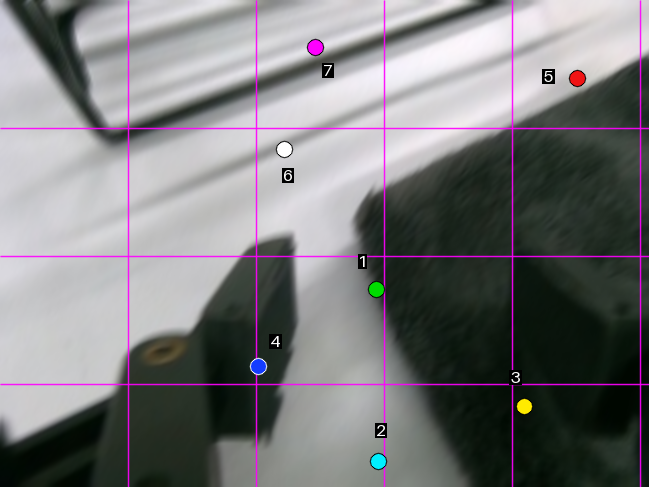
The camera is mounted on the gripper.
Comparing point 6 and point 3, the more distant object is point 6.
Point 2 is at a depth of 0.108 metres.
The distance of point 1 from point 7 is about 0.100 metres.
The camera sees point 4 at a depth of 0.071 metres.
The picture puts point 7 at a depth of 0.164 metres.
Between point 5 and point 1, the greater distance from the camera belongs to point 5.
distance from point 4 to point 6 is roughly 0.089 metres
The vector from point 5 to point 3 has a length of 0.147 metres.
